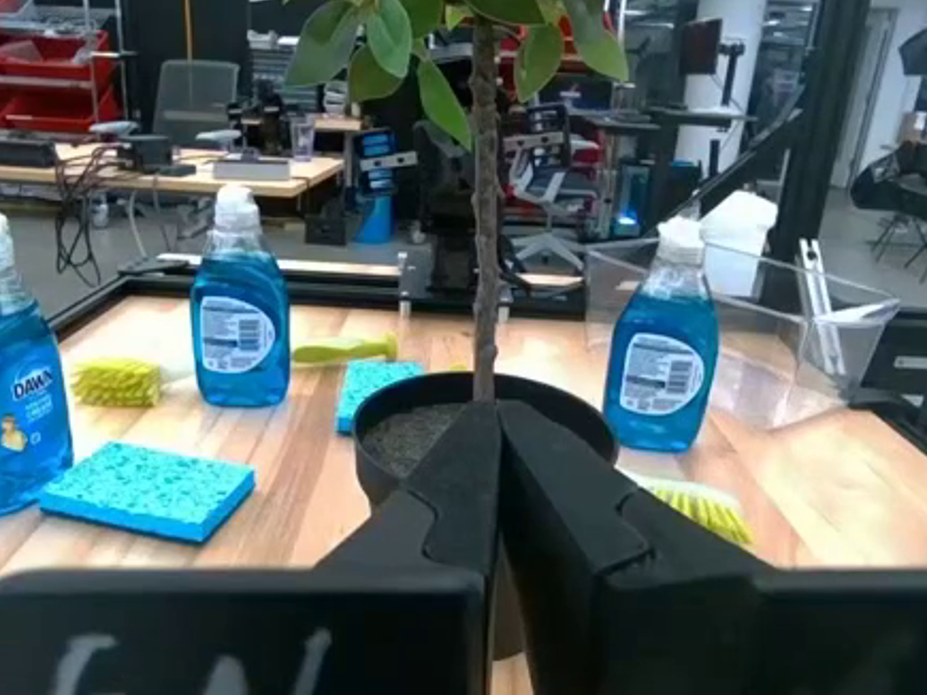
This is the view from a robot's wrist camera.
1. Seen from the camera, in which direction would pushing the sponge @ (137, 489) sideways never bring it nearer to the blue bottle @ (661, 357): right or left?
left
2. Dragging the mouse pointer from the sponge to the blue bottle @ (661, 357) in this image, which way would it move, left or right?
right
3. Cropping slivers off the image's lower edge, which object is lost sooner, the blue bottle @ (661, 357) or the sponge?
the sponge
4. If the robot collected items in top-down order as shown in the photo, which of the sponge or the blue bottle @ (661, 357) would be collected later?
the sponge
